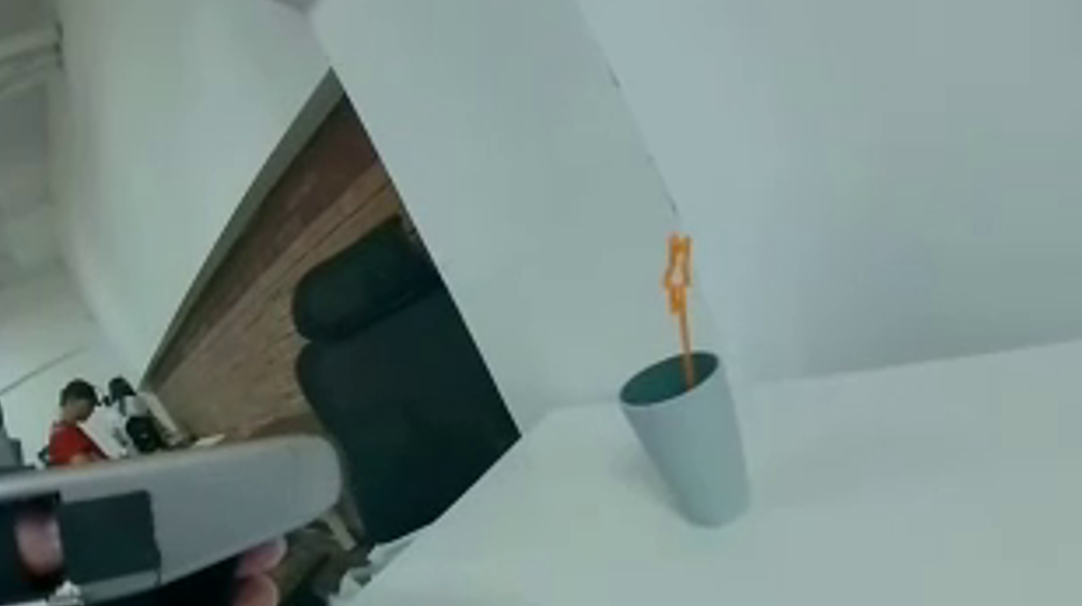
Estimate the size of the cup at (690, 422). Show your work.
True span ≈ 13.1 cm
Opposite edges: (660, 362), (737, 515)
Span in pixels = √((737 − 660)² + (515 − 362)²) = 171 px
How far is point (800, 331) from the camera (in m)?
0.655
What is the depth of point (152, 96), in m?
1.345
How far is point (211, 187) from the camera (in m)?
1.343
